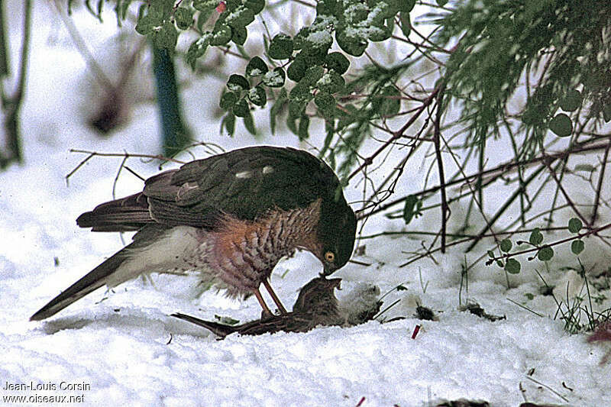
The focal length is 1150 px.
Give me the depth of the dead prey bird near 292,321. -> roughly 1032mm
